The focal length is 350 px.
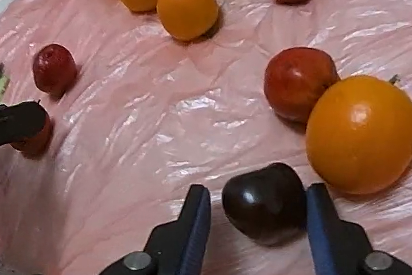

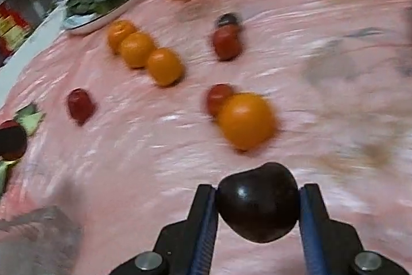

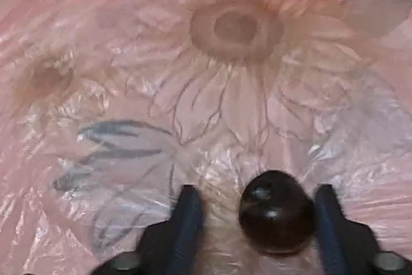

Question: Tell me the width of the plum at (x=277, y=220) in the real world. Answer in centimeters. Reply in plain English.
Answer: Width-wise, the plum at (x=277, y=220) comes in at 2.5 cm.

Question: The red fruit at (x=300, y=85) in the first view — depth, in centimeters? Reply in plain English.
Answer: The range from the camera to the red fruit at (x=300, y=85) in the first view is 13.2 cm.

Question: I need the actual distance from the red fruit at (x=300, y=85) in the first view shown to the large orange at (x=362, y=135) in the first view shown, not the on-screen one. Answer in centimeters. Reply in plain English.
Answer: The distance of the red fruit at (x=300, y=85) in the first view shown from the large orange at (x=362, y=135) in the first view shown is about 3.5 cm.

